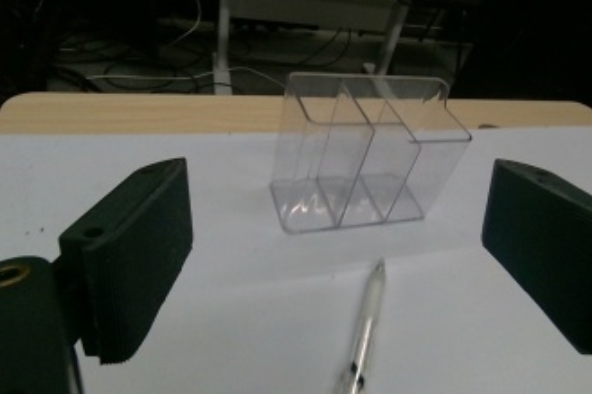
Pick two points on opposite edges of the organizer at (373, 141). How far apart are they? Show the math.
Physical size ~ 11.3 cm
Opposite edges: (368, 223), (373, 75)
Size in pixels = sqrt((373 - 368)**2 + (223 - 75)**2) = 148 px
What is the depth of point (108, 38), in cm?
177.8
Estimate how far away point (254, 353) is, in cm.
22.5
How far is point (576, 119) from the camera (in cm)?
58.6
